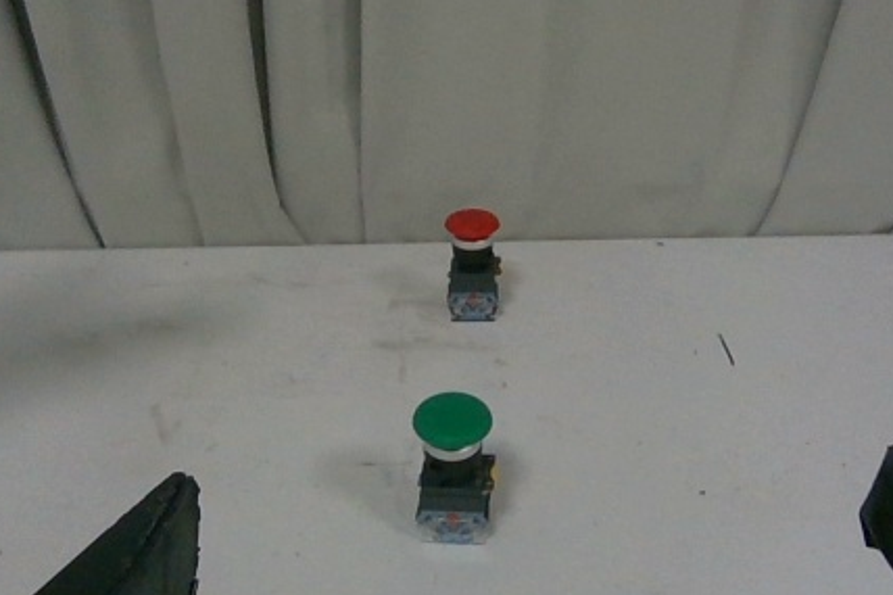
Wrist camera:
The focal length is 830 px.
Prompt: Does the green button at (453,420) measure less than 9 centimetres from side to side? True or false?
Response: true

Prompt: which of the green button at (453,420) and the red-capped button at (468,226) does the camera see from farther away
Response: the red-capped button

Prompt: Tell me the distance between the green button at (453,420) and the red-capped button at (468,226). No need to be exact. Say it as you would aloud.
Response: twenty centimetres

